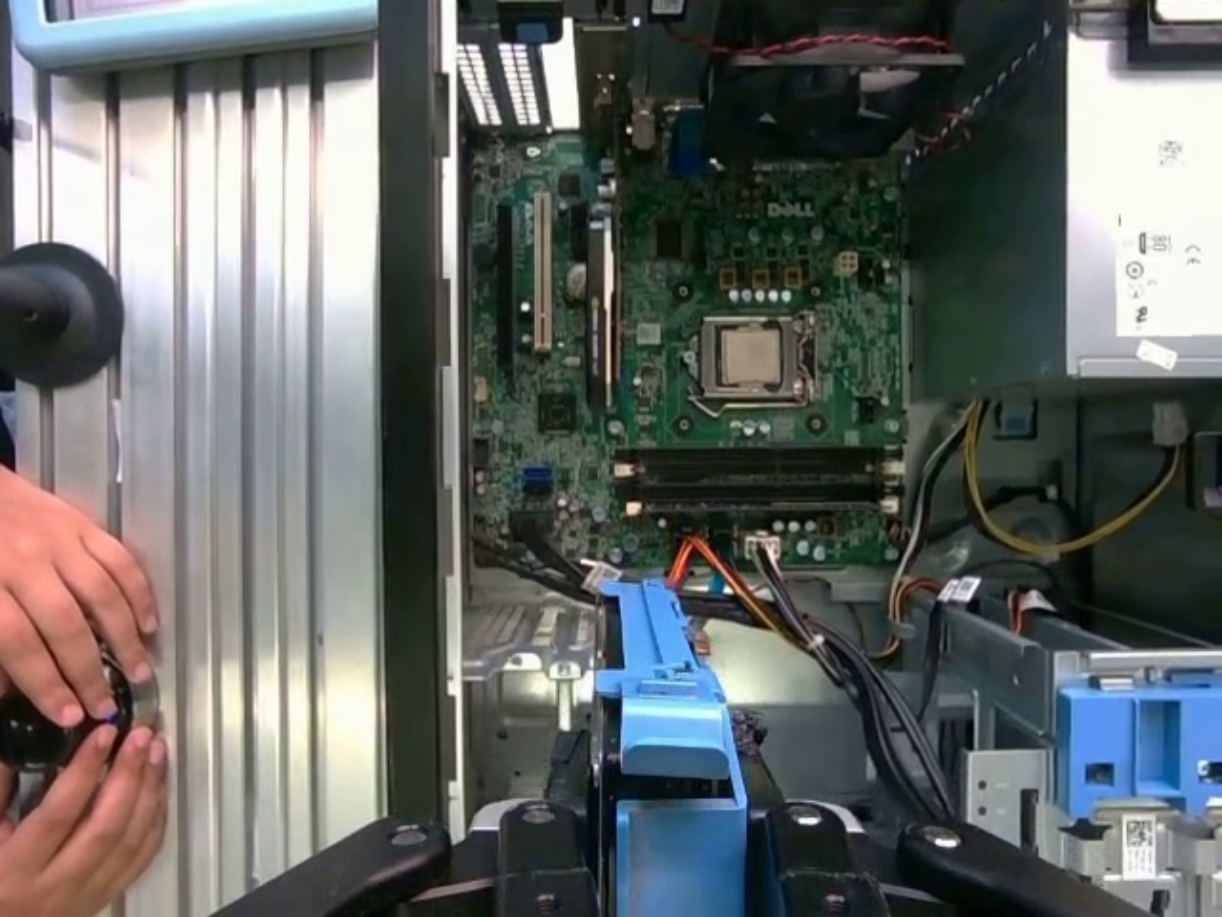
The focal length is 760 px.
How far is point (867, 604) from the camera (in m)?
0.44
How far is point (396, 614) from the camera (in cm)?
26.9
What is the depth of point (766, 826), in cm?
11.2
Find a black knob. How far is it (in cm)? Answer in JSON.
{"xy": [54, 316], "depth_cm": 41.7}
